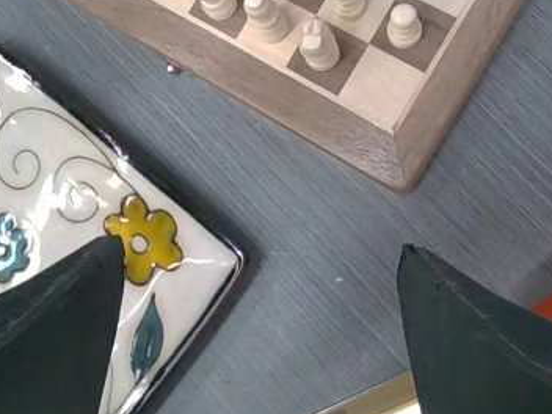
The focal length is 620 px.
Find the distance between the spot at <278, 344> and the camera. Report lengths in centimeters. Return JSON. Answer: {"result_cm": 32.5}
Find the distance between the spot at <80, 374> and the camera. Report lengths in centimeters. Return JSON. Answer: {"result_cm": 11.9}
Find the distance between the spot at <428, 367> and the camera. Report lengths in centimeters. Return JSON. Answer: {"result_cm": 12.4}
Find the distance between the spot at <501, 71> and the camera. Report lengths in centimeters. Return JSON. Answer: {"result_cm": 30.6}
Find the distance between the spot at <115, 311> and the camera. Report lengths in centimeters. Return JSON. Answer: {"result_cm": 14.6}
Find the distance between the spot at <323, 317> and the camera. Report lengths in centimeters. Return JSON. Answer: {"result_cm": 32.1}
